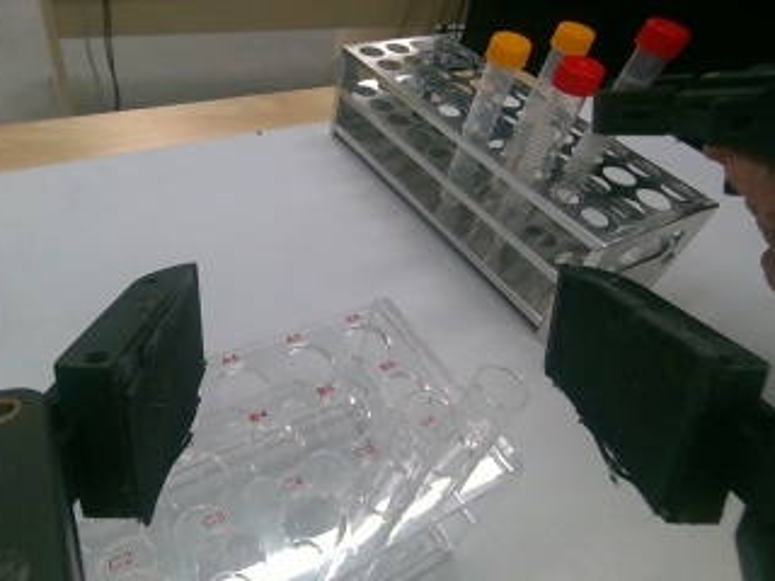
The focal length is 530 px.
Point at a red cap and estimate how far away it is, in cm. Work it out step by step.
Position in the image: (662, 39)
Opposite edges: (642, 26), (683, 47)
Span in pixels = sqrt((683 - 642)**2 + (47 - 26)**2) = 46 px
True span ~ 2.2 cm
Distance = focal length * true span / span in pixels = 530 * 2.2 / 46 = 25.3 cm
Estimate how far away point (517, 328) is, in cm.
30.2
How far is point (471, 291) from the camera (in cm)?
31.9
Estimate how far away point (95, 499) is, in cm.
7.2
